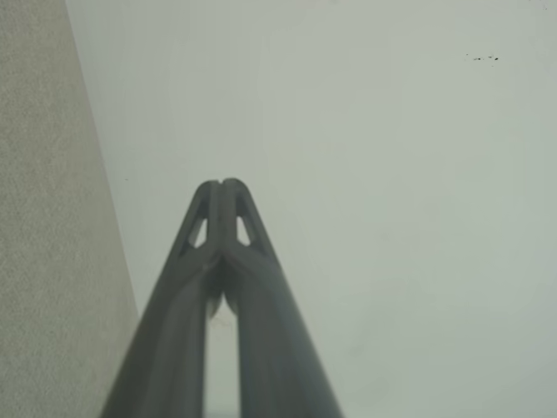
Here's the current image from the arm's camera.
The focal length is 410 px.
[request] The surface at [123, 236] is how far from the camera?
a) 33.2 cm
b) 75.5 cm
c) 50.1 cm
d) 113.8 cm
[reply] b) 75.5 cm
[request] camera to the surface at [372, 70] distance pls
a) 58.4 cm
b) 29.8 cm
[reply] a) 58.4 cm
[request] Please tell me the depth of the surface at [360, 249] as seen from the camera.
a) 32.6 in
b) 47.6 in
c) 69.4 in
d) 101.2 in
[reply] a) 32.6 in
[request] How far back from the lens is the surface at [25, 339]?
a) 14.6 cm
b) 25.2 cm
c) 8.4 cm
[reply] b) 25.2 cm
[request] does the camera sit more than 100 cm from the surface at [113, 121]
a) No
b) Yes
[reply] a) No
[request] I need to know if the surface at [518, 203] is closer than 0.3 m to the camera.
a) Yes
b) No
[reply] b) No
